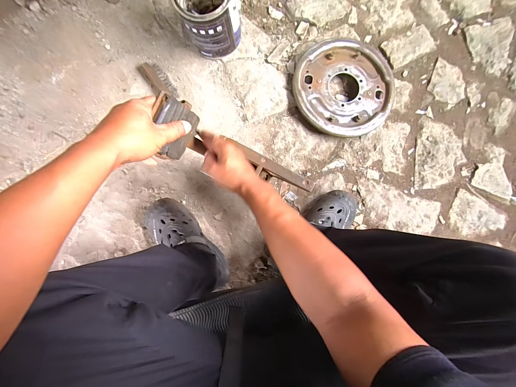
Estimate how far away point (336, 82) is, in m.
0.65
